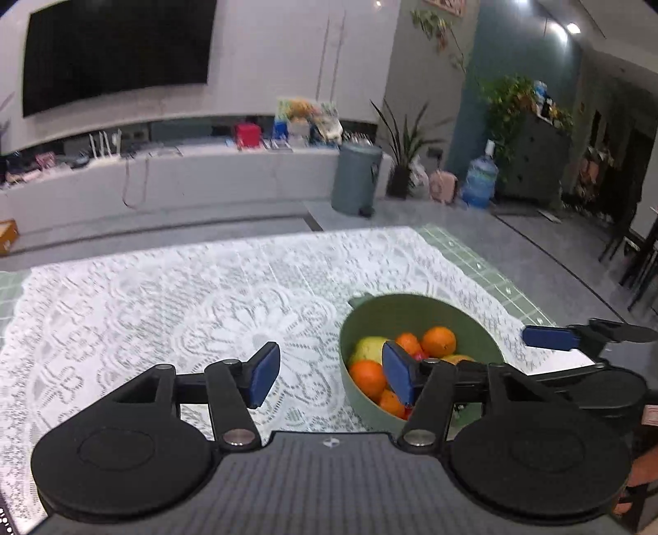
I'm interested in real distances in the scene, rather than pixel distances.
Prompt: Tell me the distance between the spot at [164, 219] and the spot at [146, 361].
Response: about 1.37 meters

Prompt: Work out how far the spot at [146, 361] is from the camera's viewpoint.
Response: about 0.33 meters

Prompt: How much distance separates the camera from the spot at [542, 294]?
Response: about 1.39 meters

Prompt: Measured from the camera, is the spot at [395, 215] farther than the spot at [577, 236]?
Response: no

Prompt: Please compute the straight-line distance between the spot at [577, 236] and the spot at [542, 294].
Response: about 1.88 meters

